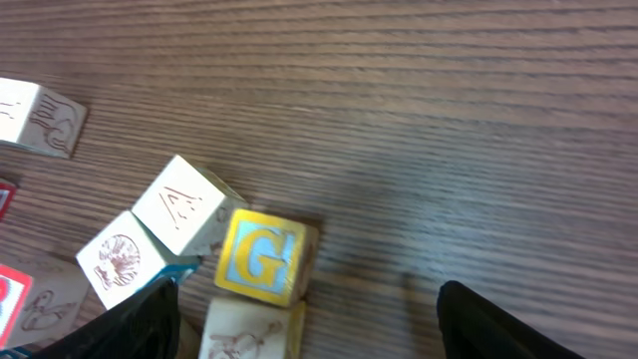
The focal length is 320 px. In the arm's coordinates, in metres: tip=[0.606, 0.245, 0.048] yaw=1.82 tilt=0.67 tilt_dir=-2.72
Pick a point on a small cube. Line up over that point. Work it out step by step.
Small cube: pixel (266, 258)
Where the gripper would land: (331, 282)
Error right in the picture ~ -0.021 m
Error up in the picture ~ 0.011 m
Picture right, in the arm's axes = (cos(yaw), sin(yaw)) = (cos(1.82), sin(1.82)) = (-0.247, 0.969)
Picture up, in the arm's axes = (-sin(yaw), cos(yaw)) = (-0.969, -0.247)
Move = error right * picture right + error up * picture up = -0.021 * (-0.247, 0.969) + 0.011 * (-0.969, -0.247) = (-0.005, -0.023) m
Goal = tip + move = (0.606, 0.245) + (-0.005, -0.023) = (0.601, 0.222) m
Length of the move = sqrt((-0.005)**2 + (-0.023)**2) = 0.024 m
Lined up already (within 0.02 m)? 0.024 >= 0.02, so no
